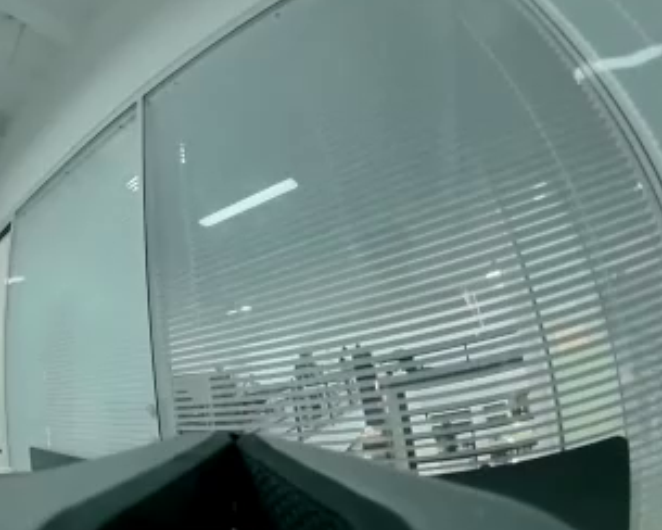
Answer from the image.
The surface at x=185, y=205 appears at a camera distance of 34.6 in.
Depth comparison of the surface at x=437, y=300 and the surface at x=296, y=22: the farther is the surface at x=296, y=22.
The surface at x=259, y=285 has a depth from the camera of 29.5 in.
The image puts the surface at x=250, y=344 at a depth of 28.5 in.
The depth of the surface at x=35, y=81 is 63.7 in.
